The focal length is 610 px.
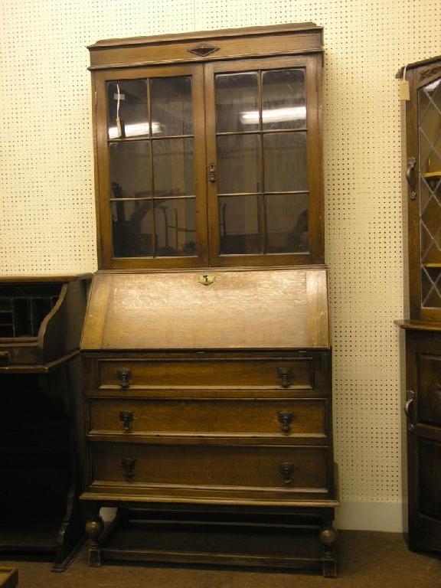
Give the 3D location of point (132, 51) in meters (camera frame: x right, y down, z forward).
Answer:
(-0.42, -1.15, 2.92)

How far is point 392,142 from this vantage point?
3146 millimetres

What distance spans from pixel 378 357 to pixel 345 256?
1.84 ft

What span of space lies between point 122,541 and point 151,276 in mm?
1342

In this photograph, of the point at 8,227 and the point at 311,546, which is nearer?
the point at 311,546

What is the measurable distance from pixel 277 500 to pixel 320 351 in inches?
26.9

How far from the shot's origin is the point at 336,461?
3285 millimetres

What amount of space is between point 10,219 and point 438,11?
252cm

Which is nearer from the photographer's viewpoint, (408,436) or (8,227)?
(408,436)

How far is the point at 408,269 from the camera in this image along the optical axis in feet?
10.0

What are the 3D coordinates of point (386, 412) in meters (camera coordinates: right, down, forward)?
(0.87, 0.62, 3.23)

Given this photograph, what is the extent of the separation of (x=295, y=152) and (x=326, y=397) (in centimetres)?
113

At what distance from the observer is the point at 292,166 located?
9.39 ft

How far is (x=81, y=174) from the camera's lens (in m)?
3.38

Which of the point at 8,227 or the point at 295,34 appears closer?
the point at 295,34

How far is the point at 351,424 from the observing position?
3254mm

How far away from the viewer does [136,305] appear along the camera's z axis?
289 cm

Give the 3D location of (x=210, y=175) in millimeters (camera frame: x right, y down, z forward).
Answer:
(-45, -559, 2896)

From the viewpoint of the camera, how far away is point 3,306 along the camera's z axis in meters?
3.23

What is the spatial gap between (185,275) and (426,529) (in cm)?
165

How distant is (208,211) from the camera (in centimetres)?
290
